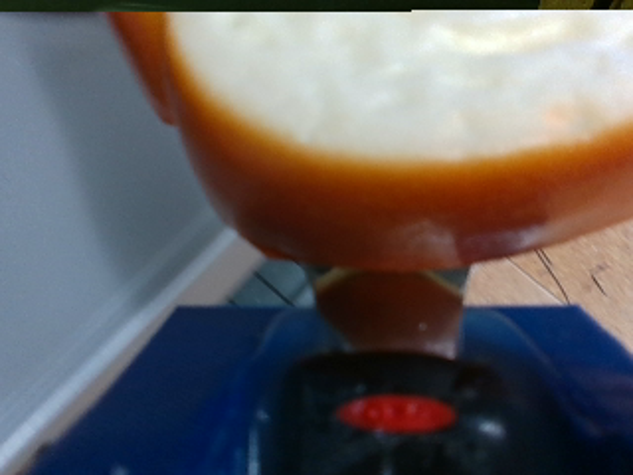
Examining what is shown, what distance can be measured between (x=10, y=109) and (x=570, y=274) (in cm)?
36.4

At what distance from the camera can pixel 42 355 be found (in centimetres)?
17.8

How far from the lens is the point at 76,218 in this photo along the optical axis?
0.628 feet

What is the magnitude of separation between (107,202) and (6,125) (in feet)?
0.15

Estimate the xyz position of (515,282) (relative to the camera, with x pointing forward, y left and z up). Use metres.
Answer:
(0.428, -0.133, -0.032)

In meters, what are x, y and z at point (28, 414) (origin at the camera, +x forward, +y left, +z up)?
(0.174, 0.085, -0.051)

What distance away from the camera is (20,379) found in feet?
0.58

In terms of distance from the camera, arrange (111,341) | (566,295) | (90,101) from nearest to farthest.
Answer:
(111,341), (90,101), (566,295)

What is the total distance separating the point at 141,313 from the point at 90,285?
18 millimetres

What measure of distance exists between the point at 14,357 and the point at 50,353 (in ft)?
0.04

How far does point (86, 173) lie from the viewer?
19.6cm

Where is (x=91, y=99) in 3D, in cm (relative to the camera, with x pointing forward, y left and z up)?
(20.5, 7.9, 4.6)

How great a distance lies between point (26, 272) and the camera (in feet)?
0.61

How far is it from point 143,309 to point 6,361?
41mm

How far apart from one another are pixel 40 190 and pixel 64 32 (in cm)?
6.0

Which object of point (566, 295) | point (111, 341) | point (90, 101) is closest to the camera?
point (111, 341)

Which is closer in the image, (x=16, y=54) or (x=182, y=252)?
(x=182, y=252)

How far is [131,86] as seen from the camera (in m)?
0.20

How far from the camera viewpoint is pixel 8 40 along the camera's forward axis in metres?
0.21

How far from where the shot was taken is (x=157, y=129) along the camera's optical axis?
0.654ft

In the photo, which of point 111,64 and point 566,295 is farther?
point 566,295

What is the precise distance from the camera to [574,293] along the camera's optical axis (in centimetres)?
42.4
